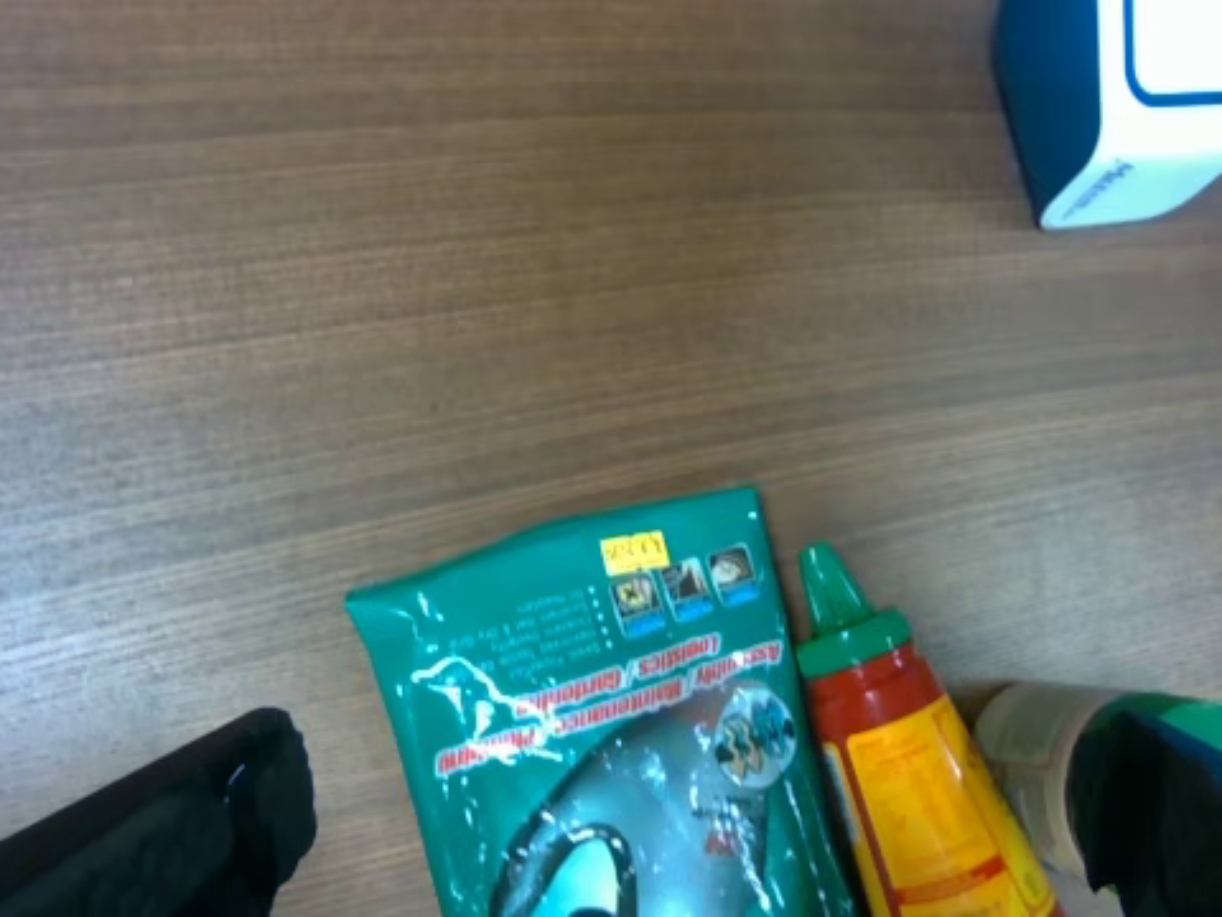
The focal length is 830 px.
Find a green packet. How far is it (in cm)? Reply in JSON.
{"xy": [581, 653], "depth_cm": 26.2}
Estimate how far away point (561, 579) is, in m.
0.27
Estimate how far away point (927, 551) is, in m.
0.33
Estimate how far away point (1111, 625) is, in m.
0.35
